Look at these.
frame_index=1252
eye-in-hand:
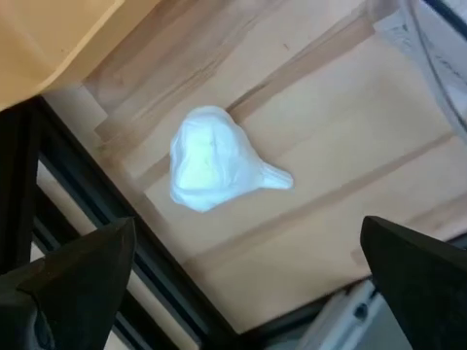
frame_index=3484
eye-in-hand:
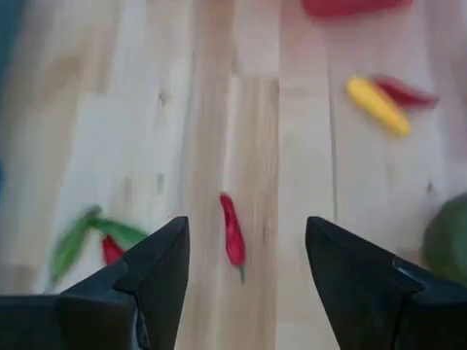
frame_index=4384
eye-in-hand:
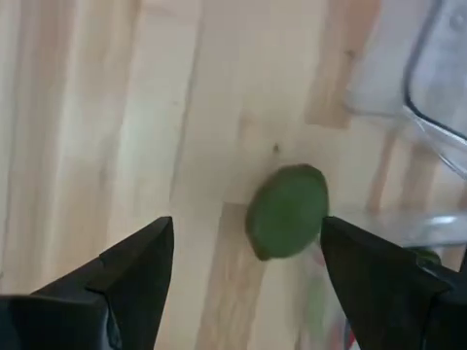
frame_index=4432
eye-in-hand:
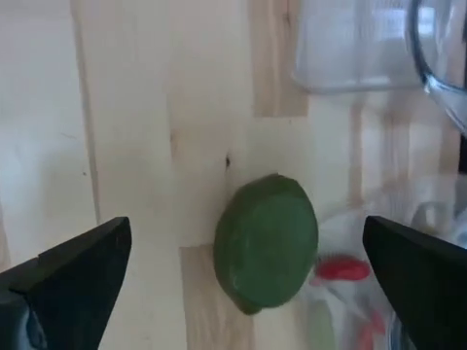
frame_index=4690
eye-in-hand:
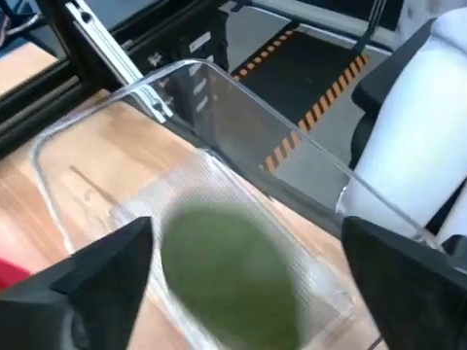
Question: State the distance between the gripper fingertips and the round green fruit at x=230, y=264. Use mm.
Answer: Around 165mm

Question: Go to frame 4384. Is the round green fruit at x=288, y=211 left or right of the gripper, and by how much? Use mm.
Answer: 38mm to the right

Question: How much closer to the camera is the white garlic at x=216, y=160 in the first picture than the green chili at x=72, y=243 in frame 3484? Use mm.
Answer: 52mm

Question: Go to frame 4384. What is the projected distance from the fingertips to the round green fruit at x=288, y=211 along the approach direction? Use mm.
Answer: Around 103mm

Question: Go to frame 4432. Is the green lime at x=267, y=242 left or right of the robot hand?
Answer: Right

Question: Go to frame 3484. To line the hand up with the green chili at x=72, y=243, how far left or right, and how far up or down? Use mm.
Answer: 120mm to the left and 70mm down

